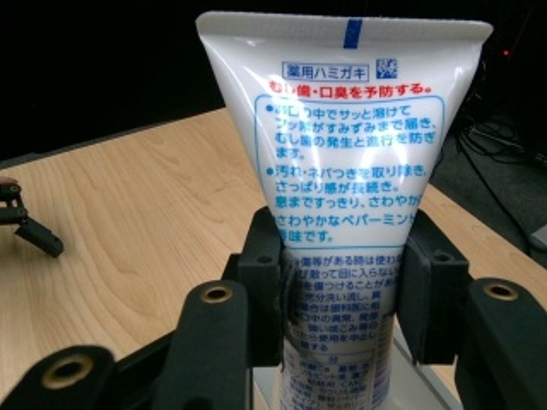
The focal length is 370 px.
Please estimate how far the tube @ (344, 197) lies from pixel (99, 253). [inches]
Estimated: 13.8 in.
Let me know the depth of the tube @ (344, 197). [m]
Approximately 0.076 m.
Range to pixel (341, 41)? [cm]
Roughly 7.2 cm.
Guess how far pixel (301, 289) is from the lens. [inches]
I'd estimate 3.3 in.
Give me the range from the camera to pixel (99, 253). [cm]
Depth: 37.2 cm.
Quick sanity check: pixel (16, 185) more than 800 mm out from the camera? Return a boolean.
false
